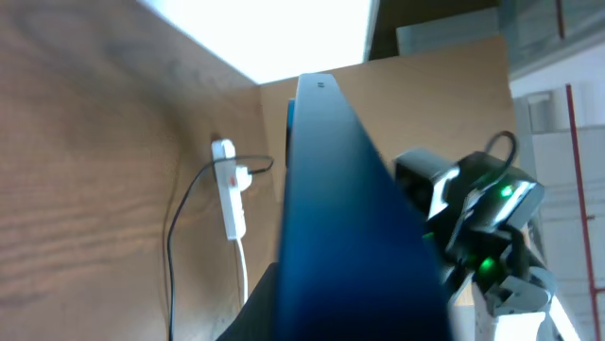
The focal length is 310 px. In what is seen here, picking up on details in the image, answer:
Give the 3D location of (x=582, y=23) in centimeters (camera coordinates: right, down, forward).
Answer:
(217.3, -115.2, 238.7)

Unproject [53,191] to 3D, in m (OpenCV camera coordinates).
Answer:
(-0.234, 0.020, 0.282)

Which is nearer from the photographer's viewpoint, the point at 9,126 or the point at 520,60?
the point at 9,126

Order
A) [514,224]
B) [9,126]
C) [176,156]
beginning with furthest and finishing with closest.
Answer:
[176,156], [514,224], [9,126]

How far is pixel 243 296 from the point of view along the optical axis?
2.225ft

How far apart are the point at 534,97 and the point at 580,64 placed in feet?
1.35

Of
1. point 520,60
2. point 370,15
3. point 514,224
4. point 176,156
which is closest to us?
point 514,224

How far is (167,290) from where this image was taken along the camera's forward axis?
16.72 inches

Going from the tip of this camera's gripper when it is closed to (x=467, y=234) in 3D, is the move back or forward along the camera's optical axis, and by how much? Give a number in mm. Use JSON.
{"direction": "forward", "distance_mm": 197}

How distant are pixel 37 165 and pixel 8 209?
0.04m

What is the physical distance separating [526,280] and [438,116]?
0.73 meters

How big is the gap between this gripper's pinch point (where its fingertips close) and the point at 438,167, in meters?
0.17

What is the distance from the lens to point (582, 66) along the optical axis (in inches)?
93.54

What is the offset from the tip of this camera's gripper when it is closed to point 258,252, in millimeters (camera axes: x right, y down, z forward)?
(-124, 184, 723)

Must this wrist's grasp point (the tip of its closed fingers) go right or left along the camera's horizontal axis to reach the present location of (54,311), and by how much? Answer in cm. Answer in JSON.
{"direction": "left", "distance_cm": 22.0}

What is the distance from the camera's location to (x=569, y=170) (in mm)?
2619

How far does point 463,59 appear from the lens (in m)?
0.92

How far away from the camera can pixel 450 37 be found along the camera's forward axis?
295.6 centimetres

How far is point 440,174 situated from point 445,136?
0.80m

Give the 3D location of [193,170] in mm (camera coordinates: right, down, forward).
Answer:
(-197, 1, 540)

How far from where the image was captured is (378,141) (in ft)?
3.20

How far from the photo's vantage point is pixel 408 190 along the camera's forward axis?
242mm

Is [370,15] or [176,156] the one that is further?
[370,15]

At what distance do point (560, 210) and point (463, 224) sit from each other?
10.393ft

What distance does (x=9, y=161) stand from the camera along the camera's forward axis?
24.9cm

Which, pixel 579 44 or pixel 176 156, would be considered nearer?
pixel 176 156

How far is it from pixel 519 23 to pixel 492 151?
259.8 centimetres
